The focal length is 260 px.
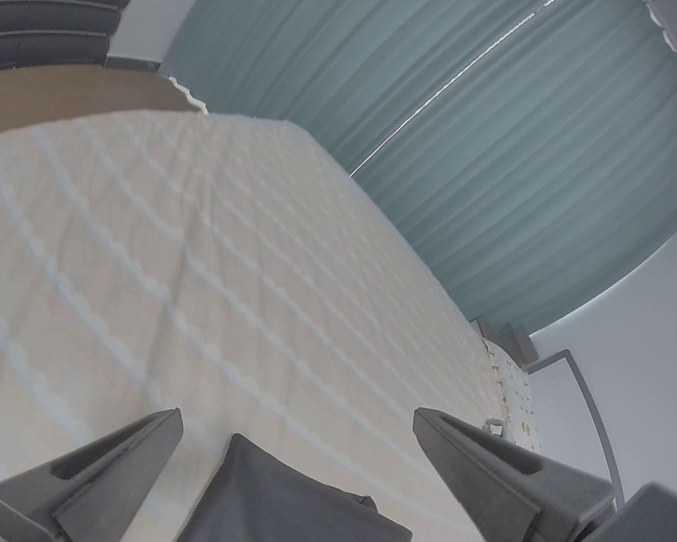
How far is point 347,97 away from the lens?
1311mm

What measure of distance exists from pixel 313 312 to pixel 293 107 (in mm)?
1448

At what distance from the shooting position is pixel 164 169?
333 millimetres

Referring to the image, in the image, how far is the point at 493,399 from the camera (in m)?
0.991

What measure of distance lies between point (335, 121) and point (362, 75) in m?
0.303

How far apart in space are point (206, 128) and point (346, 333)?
1.772 ft

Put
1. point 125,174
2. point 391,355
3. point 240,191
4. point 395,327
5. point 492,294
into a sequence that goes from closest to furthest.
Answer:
point 125,174 → point 240,191 → point 391,355 → point 395,327 → point 492,294

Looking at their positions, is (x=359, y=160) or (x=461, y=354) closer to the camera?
(x=461, y=354)

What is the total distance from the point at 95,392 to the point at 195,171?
37.5 centimetres

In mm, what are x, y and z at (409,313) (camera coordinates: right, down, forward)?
(211, 124, 747)

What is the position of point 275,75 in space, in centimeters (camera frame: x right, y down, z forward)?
(-33.2, -118.8, 130.7)

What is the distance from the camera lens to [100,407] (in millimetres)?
134

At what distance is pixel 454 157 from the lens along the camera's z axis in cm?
134.0

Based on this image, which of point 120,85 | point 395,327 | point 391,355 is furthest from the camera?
point 120,85

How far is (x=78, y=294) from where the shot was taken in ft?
0.533

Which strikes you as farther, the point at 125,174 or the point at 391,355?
the point at 391,355

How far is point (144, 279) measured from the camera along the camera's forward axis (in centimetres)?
22.6

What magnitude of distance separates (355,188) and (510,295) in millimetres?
1334

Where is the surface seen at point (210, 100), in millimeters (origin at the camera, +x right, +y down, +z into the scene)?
(-823, -1187, 1427)

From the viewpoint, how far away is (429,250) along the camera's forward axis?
1.613 meters

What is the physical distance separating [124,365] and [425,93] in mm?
1618

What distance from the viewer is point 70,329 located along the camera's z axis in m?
0.143

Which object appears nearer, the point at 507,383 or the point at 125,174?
the point at 125,174
